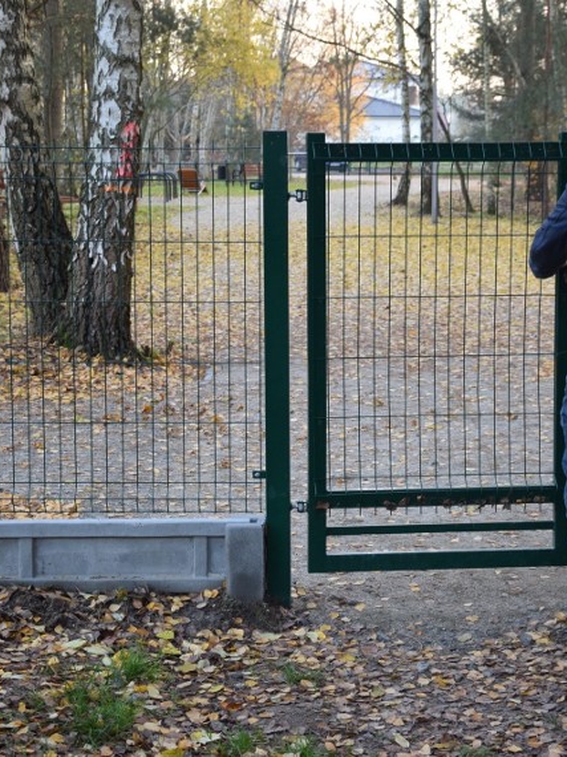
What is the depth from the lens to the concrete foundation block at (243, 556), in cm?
570.7
